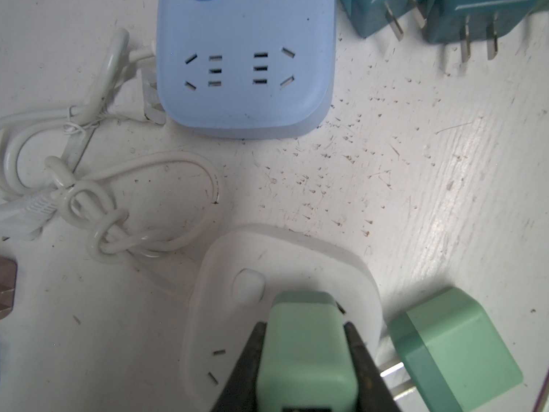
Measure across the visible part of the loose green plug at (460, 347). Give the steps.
Physical span ≈ 4.5 cm
Opposite edges: (410, 376), (495, 328)
Span in the image = sqrt((495 - 410)^2 + (376 - 328)^2) = 98 px
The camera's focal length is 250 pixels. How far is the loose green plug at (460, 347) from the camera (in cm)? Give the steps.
Distance from the camera = focal length * physical span / span in the image = 250 * 4.5 / 98 = 11.5 cm
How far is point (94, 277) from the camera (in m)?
0.177
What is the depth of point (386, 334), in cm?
14.5
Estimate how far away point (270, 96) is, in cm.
12.4
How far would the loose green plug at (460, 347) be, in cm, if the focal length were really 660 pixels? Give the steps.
Distance from the camera = focal length * physical span / span in the image = 660 * 4.5 / 98 = 30.3 cm
